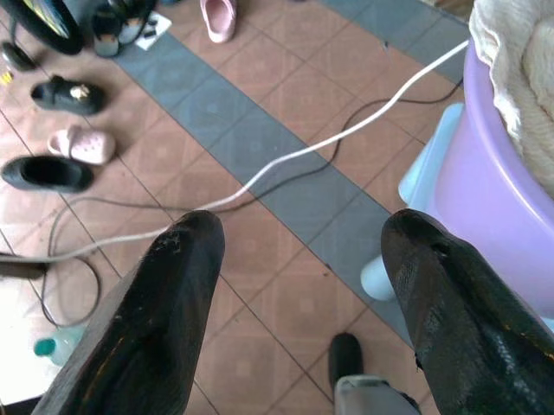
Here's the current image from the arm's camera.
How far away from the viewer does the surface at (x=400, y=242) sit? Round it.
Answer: 9 cm.
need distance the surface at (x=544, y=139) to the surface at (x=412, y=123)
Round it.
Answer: 69 cm.
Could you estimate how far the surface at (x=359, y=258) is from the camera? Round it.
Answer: 78 cm.
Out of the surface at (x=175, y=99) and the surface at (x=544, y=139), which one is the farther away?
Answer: The surface at (x=175, y=99).
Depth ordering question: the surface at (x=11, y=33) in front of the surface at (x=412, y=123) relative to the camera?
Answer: No.
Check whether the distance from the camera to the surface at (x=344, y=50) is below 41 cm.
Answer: No.
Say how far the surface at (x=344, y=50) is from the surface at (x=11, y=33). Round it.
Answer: 101 cm.
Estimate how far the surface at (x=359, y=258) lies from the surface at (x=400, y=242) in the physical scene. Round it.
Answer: 71 cm.
